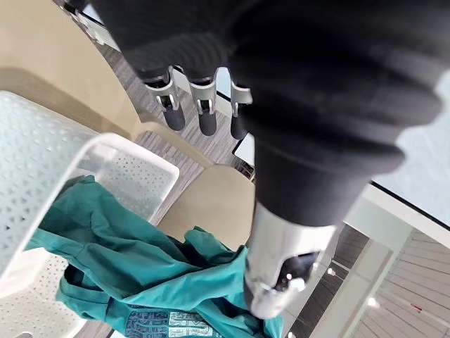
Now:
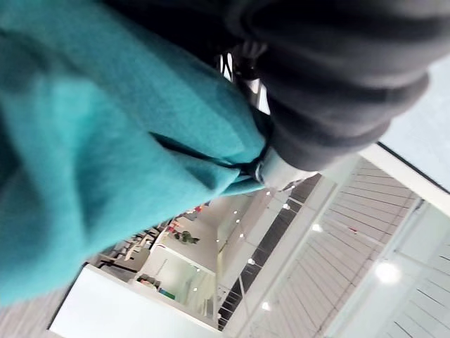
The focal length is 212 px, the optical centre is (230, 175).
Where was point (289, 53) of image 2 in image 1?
moved
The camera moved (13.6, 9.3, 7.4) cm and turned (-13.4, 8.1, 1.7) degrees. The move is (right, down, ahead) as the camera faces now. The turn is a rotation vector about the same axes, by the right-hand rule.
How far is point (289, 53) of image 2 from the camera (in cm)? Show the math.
In image 1: it moved, so can't triangulate
Depth ≈ 9.6 cm
